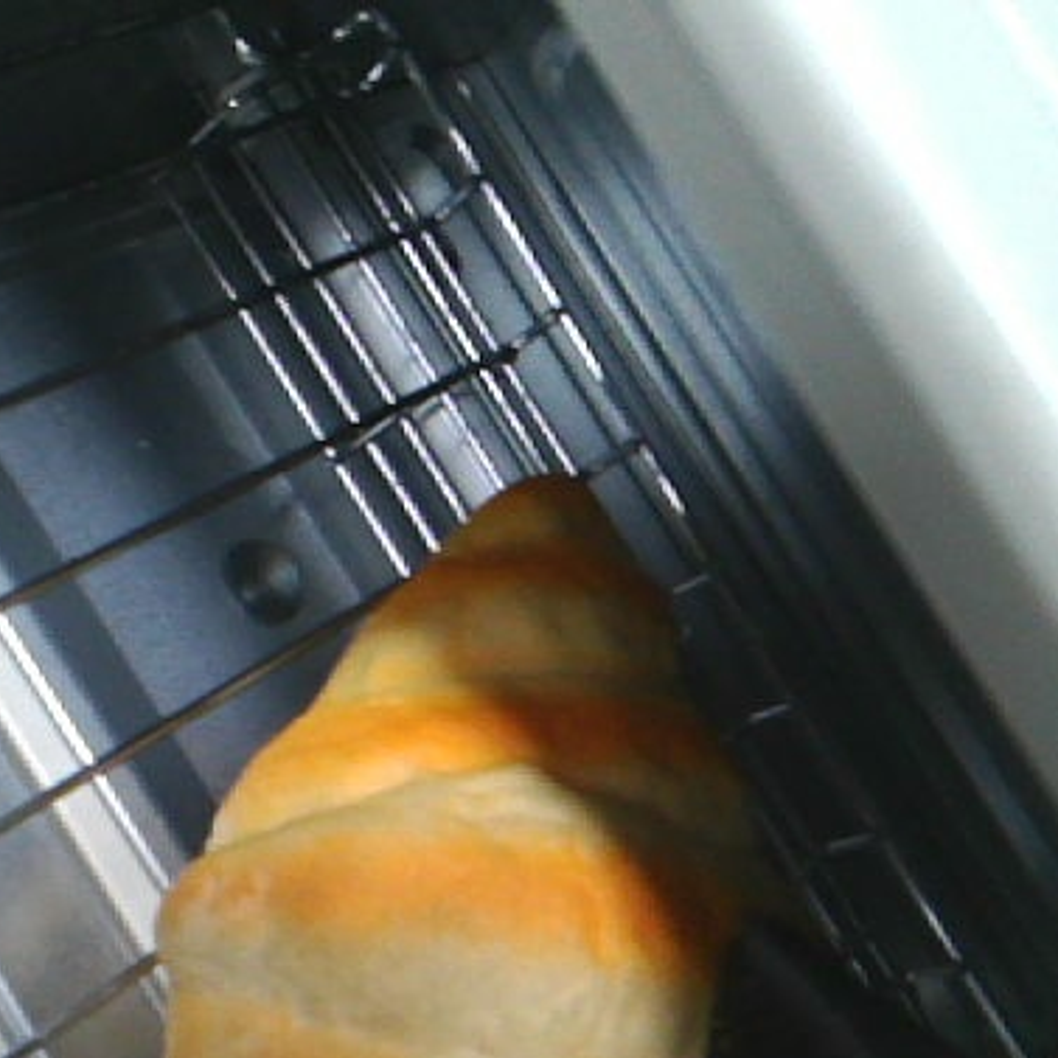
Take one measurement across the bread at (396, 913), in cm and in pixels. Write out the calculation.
Real size: about 6.1 cm
Edge pixels: (164, 913), (745, 913)
Size in the image = 745 - 164 = 581 px
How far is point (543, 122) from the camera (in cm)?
27.4
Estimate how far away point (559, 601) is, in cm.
14.9
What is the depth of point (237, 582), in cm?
23.3
